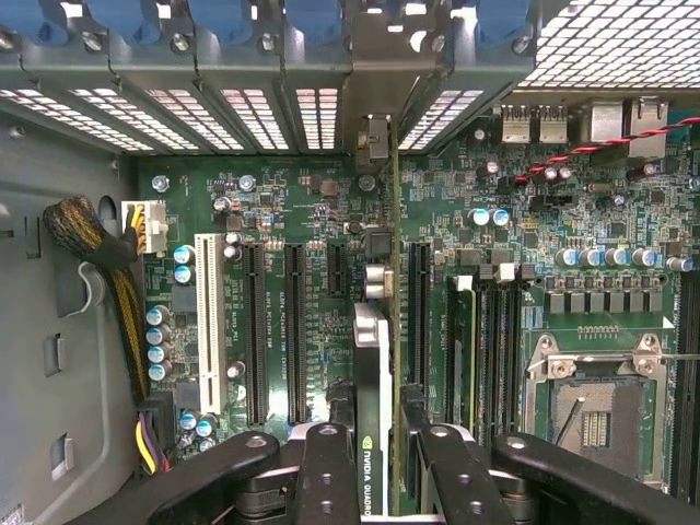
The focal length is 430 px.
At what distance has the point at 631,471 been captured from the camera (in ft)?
0.743

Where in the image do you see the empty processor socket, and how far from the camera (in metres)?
(597, 399), 0.223 metres

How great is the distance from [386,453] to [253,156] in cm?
14.5

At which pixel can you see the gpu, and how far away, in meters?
(372,361), 0.148 meters

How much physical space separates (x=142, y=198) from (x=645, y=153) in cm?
23.3

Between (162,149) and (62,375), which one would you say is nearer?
(62,375)

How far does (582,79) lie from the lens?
16.7 centimetres

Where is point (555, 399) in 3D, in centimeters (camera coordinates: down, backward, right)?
(6.8, -22.2, 10.7)

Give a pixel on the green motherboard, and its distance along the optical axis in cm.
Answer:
(295, 219), 21.1 cm

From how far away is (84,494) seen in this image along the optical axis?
0.170 metres

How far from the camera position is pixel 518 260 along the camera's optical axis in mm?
218

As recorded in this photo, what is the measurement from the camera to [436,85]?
0.373 feet

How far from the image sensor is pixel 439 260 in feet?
0.706

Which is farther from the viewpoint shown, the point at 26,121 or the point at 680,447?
the point at 680,447

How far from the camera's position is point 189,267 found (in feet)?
0.673

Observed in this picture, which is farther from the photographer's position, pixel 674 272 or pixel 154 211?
pixel 674 272

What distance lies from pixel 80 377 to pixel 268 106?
0.130m

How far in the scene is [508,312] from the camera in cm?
21.5

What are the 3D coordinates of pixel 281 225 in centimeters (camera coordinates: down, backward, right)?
(-2.1, -21.1, -3.3)

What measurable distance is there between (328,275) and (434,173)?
0.238 ft
